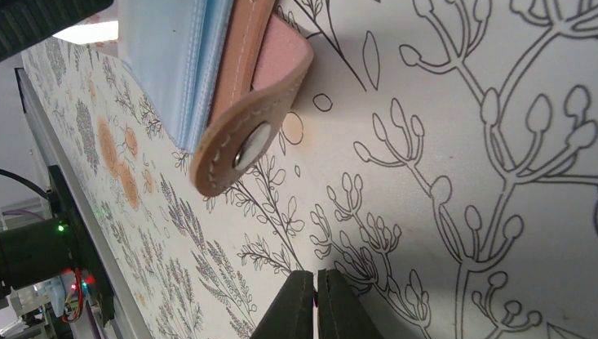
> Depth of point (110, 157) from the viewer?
24.9 cm
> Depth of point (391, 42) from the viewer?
6.7 cm
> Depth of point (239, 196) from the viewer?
12.5 cm
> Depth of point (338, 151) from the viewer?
8.4 cm
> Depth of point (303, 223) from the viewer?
10.1 cm
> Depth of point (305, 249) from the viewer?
10.3 cm
